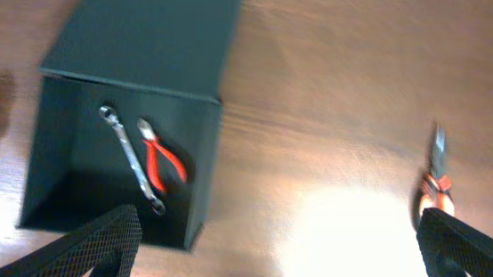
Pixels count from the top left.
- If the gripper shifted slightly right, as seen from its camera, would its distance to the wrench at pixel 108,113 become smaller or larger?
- larger
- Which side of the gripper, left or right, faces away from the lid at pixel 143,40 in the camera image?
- right
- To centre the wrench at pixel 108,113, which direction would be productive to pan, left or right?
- left
